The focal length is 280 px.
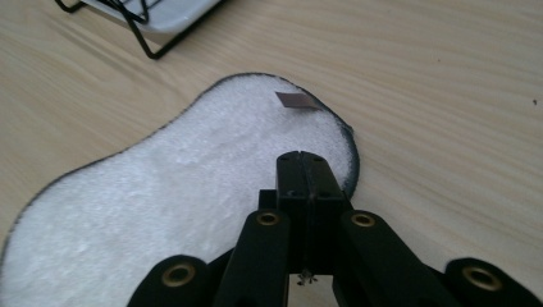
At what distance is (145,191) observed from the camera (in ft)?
0.474

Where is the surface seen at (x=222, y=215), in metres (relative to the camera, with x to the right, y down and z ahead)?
(-0.021, 0.027, 0.122)

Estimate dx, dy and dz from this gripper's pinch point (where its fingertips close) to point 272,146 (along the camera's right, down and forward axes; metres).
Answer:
(-0.008, -0.010, 0.031)

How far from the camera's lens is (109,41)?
207 millimetres

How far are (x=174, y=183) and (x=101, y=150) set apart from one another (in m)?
0.054

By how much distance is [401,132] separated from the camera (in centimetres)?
15.2

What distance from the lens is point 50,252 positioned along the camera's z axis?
0.132 meters

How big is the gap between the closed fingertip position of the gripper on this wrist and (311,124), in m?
0.047

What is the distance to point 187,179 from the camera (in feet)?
0.477

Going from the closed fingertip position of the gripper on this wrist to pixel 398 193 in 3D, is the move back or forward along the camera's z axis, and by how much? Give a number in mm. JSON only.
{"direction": "forward", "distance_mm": 23}

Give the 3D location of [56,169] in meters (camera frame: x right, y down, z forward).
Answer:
(-0.122, 0.009, 0.157)

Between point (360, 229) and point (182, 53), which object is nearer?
point (360, 229)

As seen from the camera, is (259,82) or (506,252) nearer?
(506,252)

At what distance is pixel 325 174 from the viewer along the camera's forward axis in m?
0.088

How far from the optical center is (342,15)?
20.1cm

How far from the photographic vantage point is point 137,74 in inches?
7.42

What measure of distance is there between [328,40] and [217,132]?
10.2cm

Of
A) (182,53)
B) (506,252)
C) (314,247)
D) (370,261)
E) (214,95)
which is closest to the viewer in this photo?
(370,261)

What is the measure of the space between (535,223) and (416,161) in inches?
2.15

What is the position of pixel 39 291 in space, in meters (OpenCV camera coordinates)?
(-0.104, 0.062, 0.124)

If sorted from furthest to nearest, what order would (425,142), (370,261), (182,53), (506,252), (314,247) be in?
(182,53) → (425,142) → (506,252) → (314,247) → (370,261)

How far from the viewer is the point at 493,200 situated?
0.131 meters

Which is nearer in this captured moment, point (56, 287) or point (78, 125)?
point (56, 287)

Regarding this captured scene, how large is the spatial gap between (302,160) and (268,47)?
11.9 centimetres

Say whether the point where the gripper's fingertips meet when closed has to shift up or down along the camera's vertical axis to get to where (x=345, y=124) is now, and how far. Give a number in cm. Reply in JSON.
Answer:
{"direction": "up", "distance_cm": 2.2}

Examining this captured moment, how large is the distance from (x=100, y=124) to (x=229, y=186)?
9.9 centimetres

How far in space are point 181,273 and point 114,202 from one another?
105 millimetres
